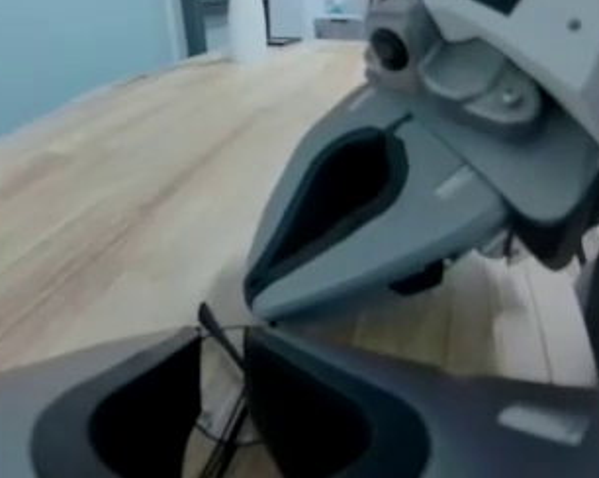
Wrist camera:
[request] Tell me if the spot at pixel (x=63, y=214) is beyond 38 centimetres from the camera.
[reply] Nope
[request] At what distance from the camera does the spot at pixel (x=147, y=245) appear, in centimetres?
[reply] About 18.0 centimetres
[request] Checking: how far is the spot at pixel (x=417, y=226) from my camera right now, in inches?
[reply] About 3.7 inches
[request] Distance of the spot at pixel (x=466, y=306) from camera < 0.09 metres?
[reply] Nope
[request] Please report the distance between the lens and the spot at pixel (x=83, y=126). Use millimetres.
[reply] About 334 millimetres
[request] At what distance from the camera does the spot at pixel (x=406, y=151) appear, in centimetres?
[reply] About 10.5 centimetres
